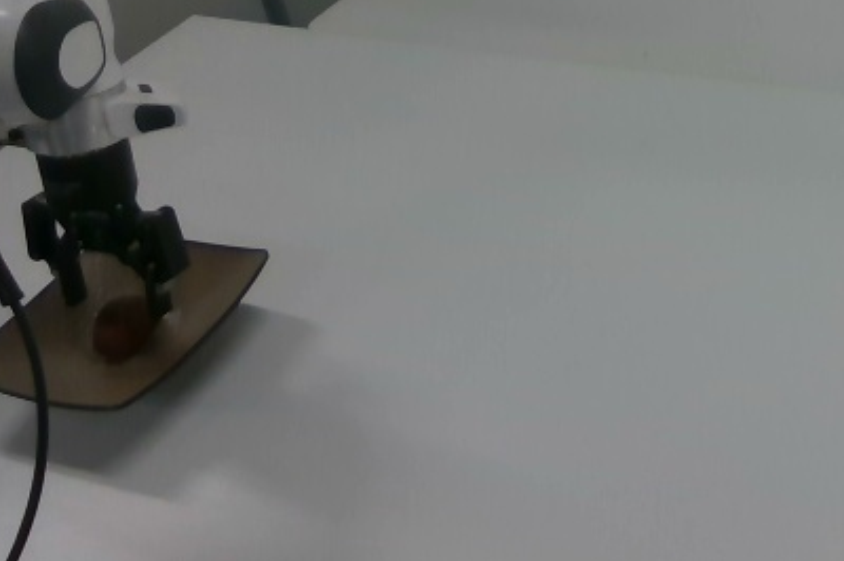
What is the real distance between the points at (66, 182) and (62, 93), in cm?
13.9
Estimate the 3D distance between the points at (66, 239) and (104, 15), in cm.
21.3
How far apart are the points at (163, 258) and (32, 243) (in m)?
0.140
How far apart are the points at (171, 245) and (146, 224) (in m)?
0.032
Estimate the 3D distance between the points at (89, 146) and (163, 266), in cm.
12.3
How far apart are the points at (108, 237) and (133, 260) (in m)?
0.029
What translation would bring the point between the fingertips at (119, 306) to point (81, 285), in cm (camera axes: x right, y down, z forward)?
-4.0, -1.8, 1.4
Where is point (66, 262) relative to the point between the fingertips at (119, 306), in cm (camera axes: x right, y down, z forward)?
-4.6, -4.1, -0.5
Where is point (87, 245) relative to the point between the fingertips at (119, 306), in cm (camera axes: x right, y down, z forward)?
-1.5, -5.8, -3.4
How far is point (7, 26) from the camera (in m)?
0.931
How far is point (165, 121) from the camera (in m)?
1.091
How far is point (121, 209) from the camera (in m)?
1.100
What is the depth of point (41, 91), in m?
0.943
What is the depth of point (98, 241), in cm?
110.9
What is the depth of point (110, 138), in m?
1.069
